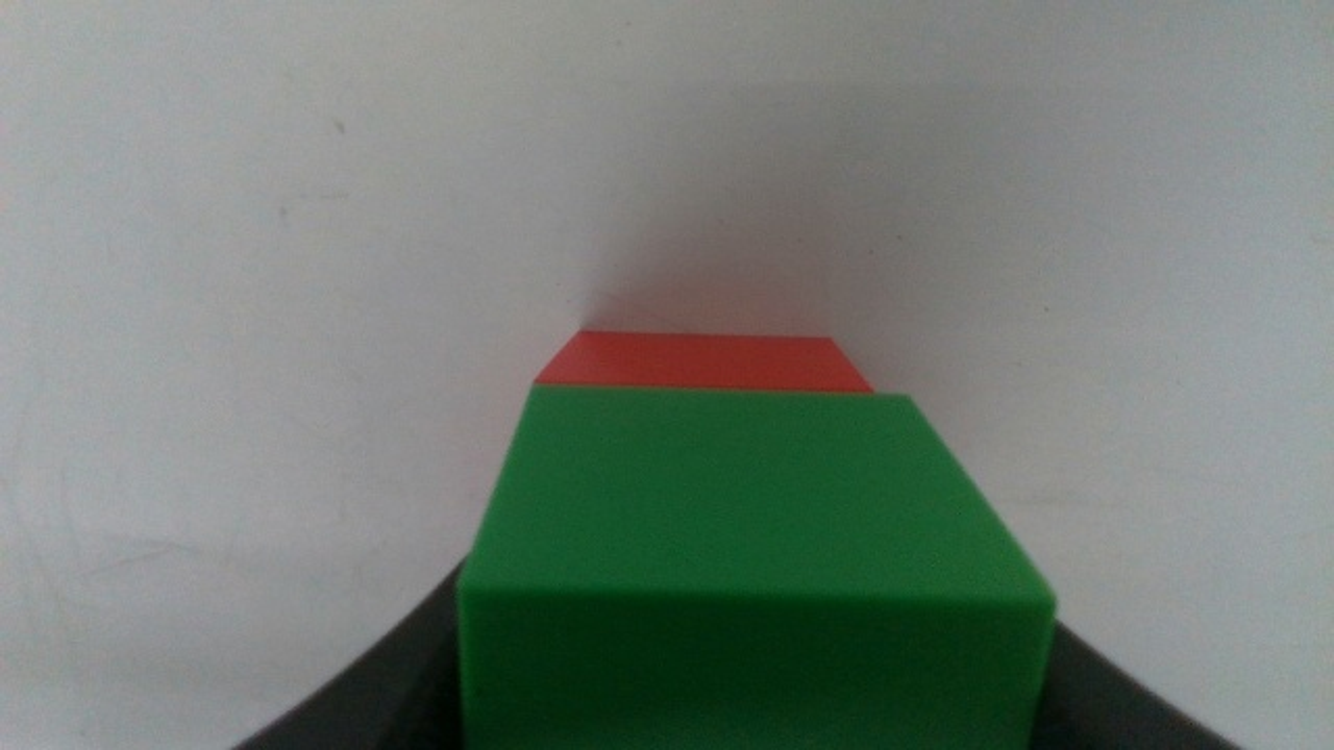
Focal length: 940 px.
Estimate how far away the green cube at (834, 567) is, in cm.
9.4
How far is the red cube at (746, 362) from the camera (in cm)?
16.1
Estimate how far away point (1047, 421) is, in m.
0.174
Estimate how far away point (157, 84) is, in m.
0.167
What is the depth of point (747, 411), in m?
0.137
